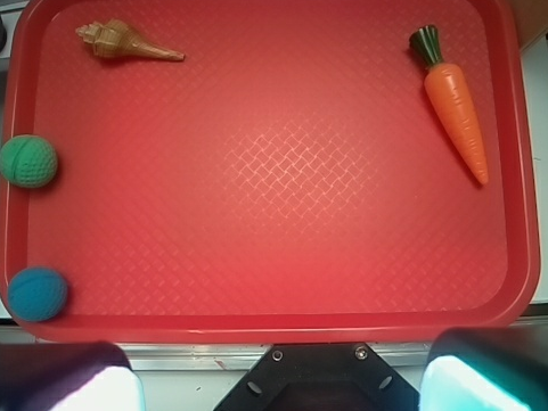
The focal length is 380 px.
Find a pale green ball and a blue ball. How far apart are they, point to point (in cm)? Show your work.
Pale green ball: at (27, 162), depth ≈ 29.2 cm
Blue ball: at (37, 293), depth ≈ 28.1 cm
Offset in the image plane ≈ 10.4 cm
Depth offset = 29.2 − 28.1 = 1.1 cm
Distance = √(offset in the image plane² + depth offset²) = √(10.4² + 1.1²) = 10.5 cm
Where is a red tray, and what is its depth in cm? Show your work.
Position in the image: (275, 178)
Edges: (59, 156), (530, 145)
Size in pixels = √((530 − 59)² + (156 − 145)²) = 471 px
Real size ≈ 39.6 cm
Distance from the camera = focal length × real size ÷ size in pixels = 380 × 39.6 ÷ 471 = 31.9 cm
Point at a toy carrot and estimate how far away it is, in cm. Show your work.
Position in the image: (455, 106)
Edges: (436, 112), (471, 99)
Size in pixels = √((471 − 436)² + (112 − 99)²) = 37 px
Real size ≈ 2.9 cm
Distance from the camera = focal length × real size ÷ size in pixels = 380 × 2.9 ÷ 37 = 29.8 cm
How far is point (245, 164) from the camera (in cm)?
31.5
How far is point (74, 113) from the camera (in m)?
0.32
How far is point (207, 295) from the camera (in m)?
0.30
